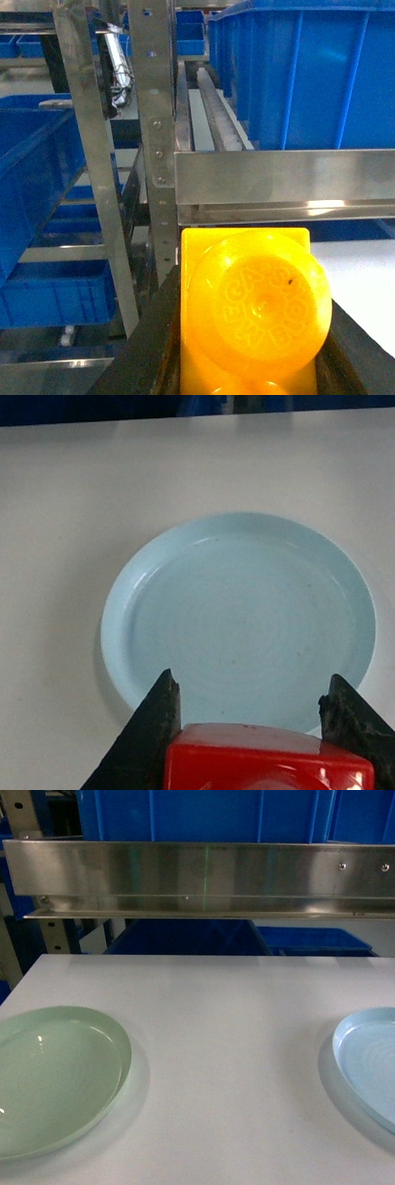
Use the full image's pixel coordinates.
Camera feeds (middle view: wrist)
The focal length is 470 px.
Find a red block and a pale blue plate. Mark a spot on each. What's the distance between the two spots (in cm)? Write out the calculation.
Red block: at (268, 788), depth ≈ 6.5 cm
Pale blue plate: at (240, 612), depth ≈ 32.8 cm
Difference across the image ≈ 1.7 cm
Depth difference = 32.8 − 6.5 = 26.3 cm
Total distance = √(difference across the image² + depth difference²) = √(1.7² + 26.3²) = 26.4 cm
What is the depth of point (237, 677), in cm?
29.9
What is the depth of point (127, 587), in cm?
33.8
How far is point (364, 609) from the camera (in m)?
0.311
